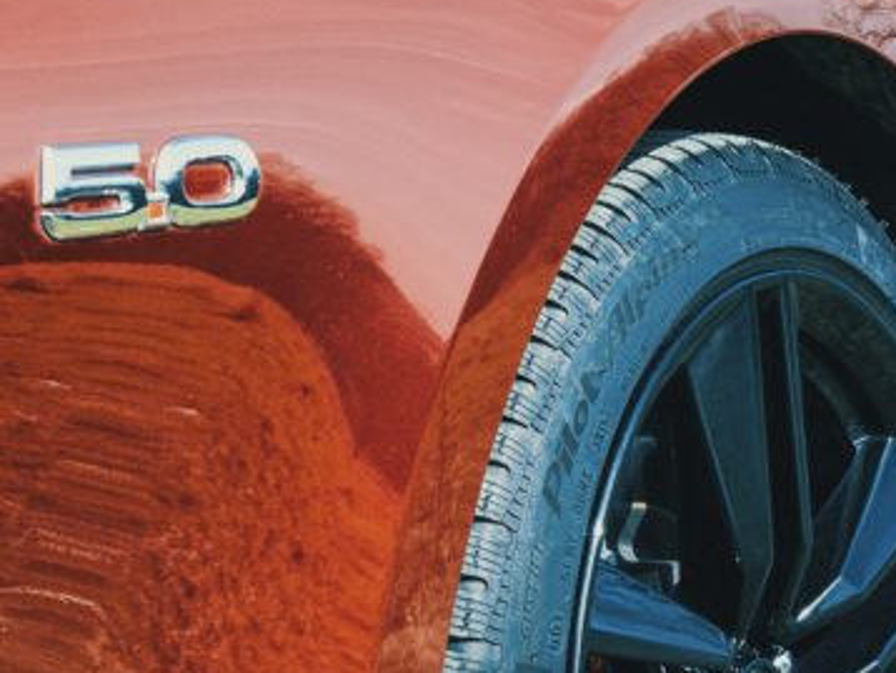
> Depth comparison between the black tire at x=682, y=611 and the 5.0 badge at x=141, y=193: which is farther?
The black tire is farther.
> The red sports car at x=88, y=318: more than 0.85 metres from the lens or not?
yes
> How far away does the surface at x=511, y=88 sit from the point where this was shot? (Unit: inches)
Depth: 56.0 inches.
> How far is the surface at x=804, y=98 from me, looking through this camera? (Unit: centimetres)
Around 183.1 centimetres.
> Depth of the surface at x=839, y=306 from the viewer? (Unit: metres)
Its depth is about 1.691 metres.
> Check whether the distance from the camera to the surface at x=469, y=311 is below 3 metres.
yes
